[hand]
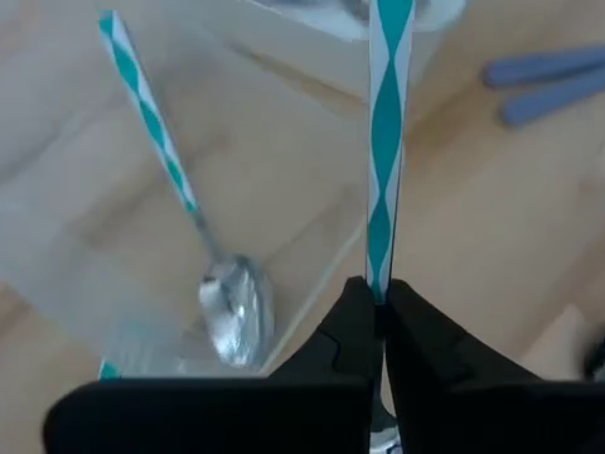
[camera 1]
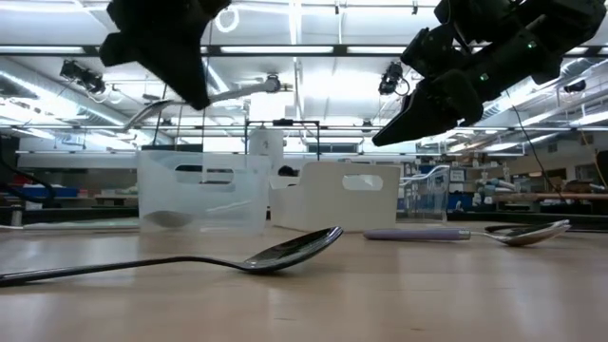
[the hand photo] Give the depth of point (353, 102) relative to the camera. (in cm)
25.7
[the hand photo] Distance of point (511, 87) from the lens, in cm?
25.5
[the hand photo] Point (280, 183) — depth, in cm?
24.6
